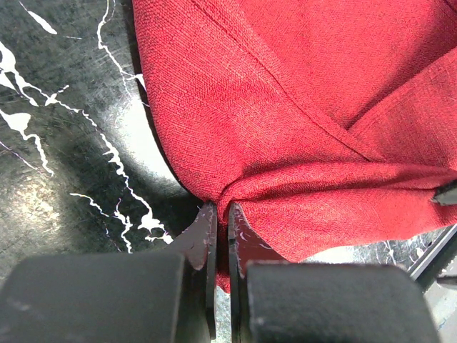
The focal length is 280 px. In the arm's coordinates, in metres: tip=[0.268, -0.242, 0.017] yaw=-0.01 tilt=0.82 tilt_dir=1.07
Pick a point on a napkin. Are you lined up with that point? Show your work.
Napkin: at (300, 107)
Where the gripper would land if it went straight down: (226, 210)
Offset right in the image ~ 0.044 m
Offset up in the image ~ 0.054 m
Image right, in the arm's axes = (cos(yaw), sin(yaw)) = (cos(-0.01), sin(-0.01)) = (1.000, -0.010)
Image up, in the arm's axes = (-sin(yaw), cos(yaw)) = (0.010, 1.000)
Move = offset right * image right + offset up * image up = 0.044 * (1.000, -0.010) + 0.054 * (0.010, 1.000) = (0.045, 0.054) m
Goal = tip + move = (0.268, -0.242) + (0.045, 0.054) = (0.313, -0.188) m
Distance to move = sqrt(0.045**2 + 0.054**2) = 0.070 m
Lined up (within 0.02 m)? 0.070 >= 0.02, so no
